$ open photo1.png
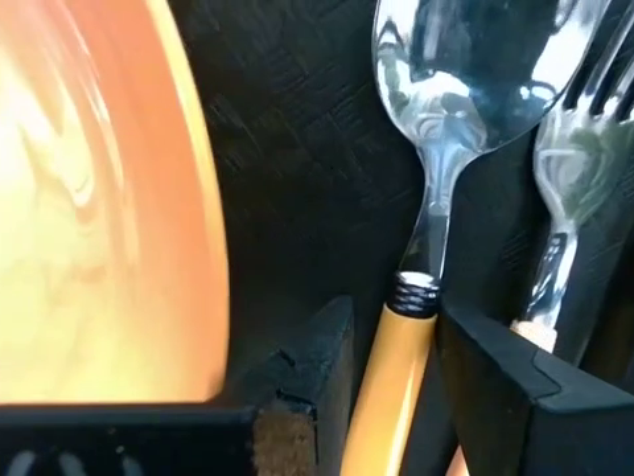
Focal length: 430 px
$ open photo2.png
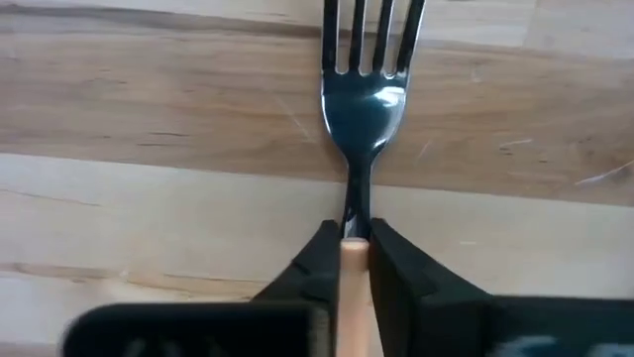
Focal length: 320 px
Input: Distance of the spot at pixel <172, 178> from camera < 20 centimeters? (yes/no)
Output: yes
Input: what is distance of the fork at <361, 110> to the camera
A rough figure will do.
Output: 8 centimeters
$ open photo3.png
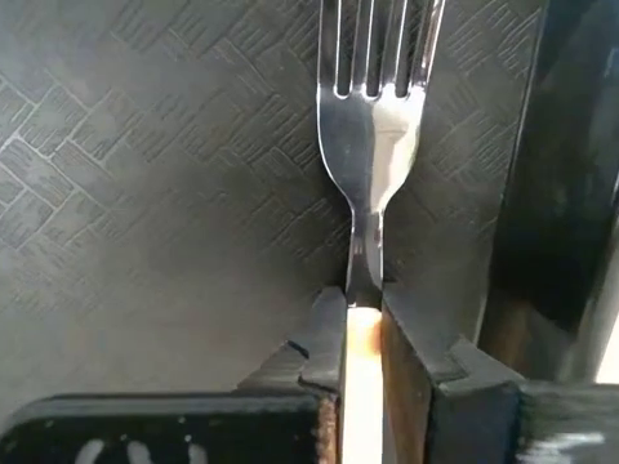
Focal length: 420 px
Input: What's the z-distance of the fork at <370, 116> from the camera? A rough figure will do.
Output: 9 centimeters
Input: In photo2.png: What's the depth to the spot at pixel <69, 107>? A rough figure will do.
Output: 9 centimeters
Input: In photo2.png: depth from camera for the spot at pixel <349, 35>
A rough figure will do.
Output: 8 centimeters
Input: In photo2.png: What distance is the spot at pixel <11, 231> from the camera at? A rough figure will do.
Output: 11 centimeters
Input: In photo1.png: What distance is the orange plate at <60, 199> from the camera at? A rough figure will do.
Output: 10 centimeters
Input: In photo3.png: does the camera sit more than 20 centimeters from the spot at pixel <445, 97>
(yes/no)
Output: no
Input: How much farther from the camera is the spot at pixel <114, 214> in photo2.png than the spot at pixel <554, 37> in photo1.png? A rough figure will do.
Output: 2 centimeters
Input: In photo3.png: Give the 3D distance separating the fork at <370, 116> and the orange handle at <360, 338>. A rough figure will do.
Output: 5 centimeters
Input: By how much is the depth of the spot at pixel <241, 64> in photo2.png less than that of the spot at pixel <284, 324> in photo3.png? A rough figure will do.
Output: 3 centimeters
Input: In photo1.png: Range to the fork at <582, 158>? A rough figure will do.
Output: 9 centimeters
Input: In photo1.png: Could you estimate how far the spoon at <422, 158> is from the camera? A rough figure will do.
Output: 9 centimeters
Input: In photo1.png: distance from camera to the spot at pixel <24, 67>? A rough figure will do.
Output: 9 centimeters
